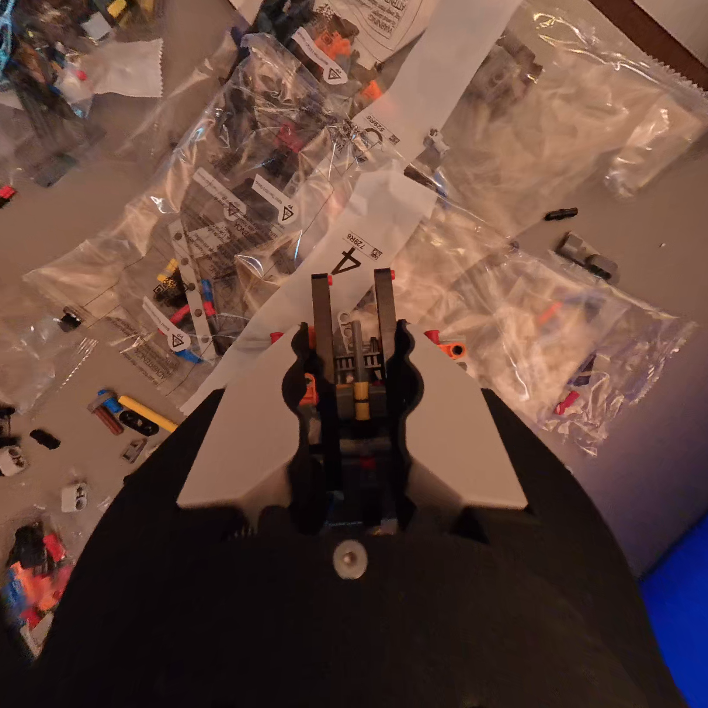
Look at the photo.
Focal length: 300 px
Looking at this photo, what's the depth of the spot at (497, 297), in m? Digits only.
0.156
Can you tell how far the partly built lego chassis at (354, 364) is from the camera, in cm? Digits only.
13.6
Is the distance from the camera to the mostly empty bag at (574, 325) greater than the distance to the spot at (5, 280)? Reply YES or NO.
NO
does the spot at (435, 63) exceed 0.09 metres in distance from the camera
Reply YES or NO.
YES
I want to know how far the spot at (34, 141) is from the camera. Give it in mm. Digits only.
196
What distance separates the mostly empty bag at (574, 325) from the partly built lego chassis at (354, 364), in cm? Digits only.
11.1
